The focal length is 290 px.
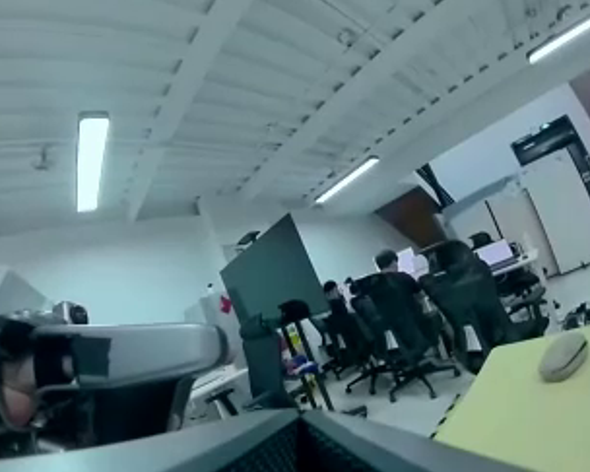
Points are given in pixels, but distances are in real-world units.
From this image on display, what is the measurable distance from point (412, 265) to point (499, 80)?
8.496 ft

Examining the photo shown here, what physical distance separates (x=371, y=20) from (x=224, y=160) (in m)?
2.047

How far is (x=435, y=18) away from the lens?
6.551 ft

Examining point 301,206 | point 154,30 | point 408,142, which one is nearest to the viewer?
point 154,30

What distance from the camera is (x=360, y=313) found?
248.6 centimetres

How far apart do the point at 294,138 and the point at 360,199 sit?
7.050 ft

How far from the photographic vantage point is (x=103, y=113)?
5.008 feet

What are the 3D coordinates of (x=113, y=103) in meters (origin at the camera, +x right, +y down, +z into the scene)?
(-1.339, -1.000, 1.913)

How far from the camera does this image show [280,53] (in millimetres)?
2102

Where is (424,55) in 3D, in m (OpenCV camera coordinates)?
(1.269, -1.840, 2.579)

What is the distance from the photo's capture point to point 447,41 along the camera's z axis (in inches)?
96.04

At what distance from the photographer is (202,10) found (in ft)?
5.078

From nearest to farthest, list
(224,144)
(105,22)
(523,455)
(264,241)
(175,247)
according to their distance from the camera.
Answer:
(523,455) < (105,22) < (264,241) < (224,144) < (175,247)

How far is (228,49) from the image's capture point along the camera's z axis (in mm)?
1904

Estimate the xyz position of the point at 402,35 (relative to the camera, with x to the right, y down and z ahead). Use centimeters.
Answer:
(90.7, -174.8, 221.0)

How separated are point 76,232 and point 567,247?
6.656 meters

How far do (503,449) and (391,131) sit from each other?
422.5cm

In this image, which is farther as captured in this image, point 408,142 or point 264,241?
point 408,142

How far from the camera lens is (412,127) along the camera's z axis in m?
3.843

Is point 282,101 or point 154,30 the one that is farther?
point 282,101

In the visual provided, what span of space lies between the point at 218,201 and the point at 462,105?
3.633 m

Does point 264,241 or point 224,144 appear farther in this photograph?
point 224,144

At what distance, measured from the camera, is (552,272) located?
12.175 ft
